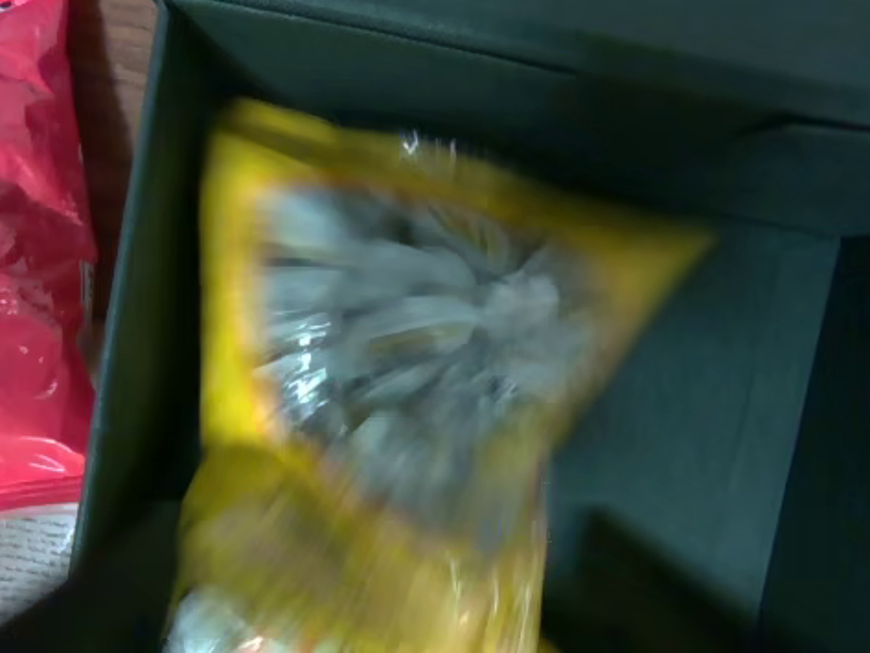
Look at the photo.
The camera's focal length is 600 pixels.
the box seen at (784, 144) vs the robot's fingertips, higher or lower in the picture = higher
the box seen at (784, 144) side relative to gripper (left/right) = right
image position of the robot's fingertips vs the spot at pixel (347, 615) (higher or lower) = higher
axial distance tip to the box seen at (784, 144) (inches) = 2.2
